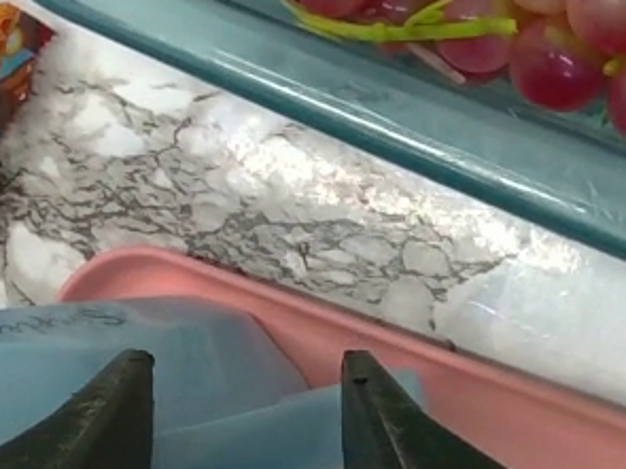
Input: Quick one: how much further out is the spot at (537, 262) than the spot at (525, 211) (m)?
Output: 0.079m
Input: Quick one: how much further out is the spot at (225, 202) than the spot at (414, 151) (m)?
Output: 0.106m
Input: Quick one: how much further out is the spot at (66, 270) than the spot at (334, 64) (m)?
Output: 0.120m
Input: Estimate how far from the lens the spot at (183, 117) is. Answer in m.
Output: 0.242m
